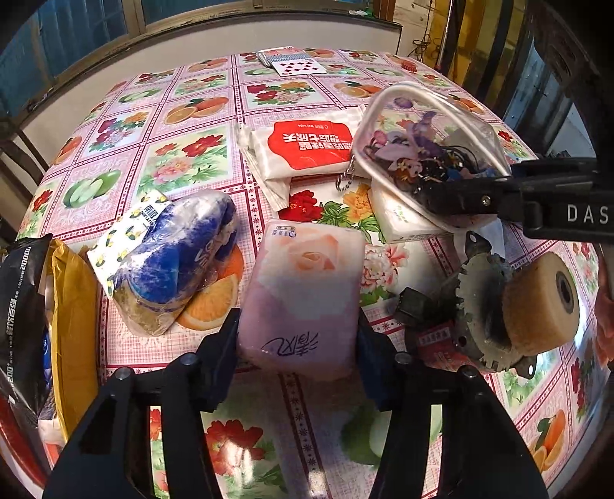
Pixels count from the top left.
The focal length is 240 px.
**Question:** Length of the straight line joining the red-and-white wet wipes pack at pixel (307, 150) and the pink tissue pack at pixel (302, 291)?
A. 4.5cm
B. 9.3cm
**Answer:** B. 9.3cm

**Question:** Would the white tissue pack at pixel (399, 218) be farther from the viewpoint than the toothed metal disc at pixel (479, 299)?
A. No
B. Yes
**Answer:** B. Yes

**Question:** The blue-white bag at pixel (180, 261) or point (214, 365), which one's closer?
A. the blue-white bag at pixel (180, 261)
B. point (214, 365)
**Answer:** B. point (214, 365)

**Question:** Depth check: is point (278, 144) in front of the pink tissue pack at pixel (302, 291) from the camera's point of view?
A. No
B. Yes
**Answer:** A. No

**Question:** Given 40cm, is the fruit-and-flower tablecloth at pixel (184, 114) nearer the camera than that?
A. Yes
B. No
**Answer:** A. Yes

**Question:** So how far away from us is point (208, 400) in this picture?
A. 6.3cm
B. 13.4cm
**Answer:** A. 6.3cm

